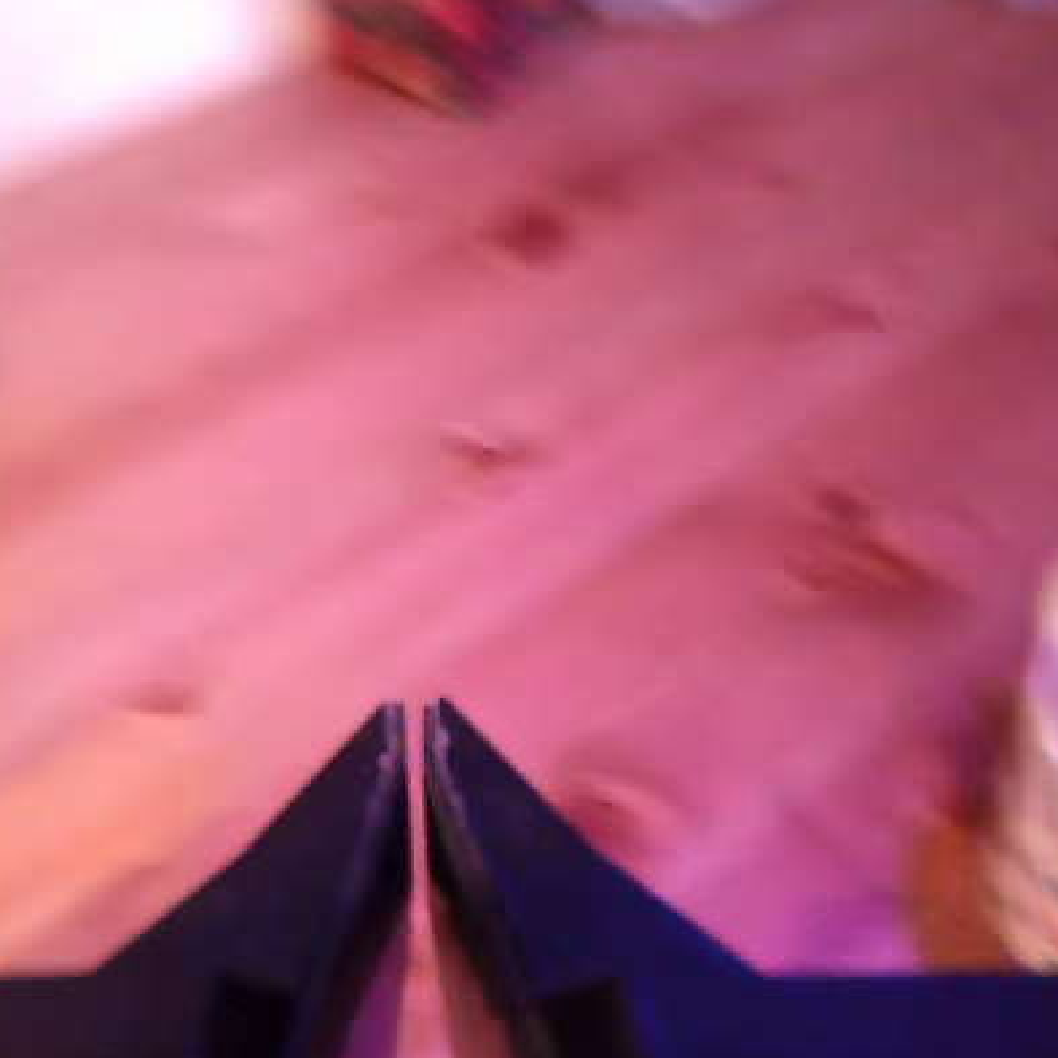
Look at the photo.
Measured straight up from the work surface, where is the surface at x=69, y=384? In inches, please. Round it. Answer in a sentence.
Measured up from the work surface, the surface at x=69, y=384 is at 0 in.

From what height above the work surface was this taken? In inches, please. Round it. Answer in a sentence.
The camera is 13 in above the work surface.

